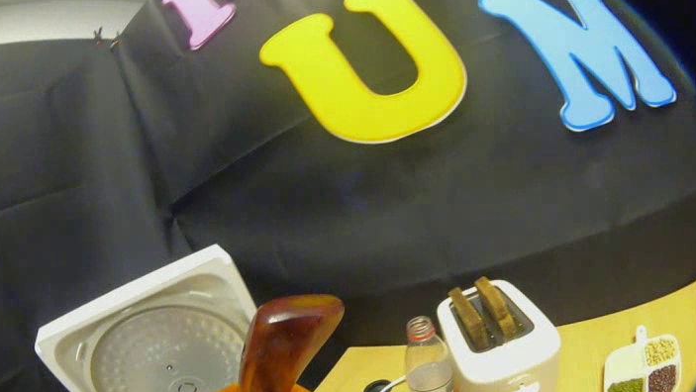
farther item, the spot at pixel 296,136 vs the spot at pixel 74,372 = spot at pixel 296,136
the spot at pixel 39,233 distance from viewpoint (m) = 0.48
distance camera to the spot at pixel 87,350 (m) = 0.19
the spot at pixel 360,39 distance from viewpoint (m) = 0.53
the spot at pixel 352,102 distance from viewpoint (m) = 0.56
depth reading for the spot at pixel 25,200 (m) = 0.47
